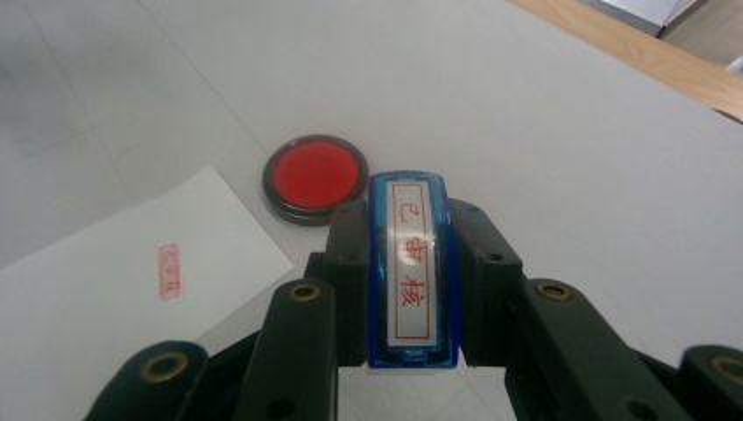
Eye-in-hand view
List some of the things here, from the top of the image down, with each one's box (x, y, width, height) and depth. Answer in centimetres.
red ink pad: [263, 135, 105, 91]; 24.8 cm
white paper sheet: [0, 168, 291, 253]; 22.6 cm

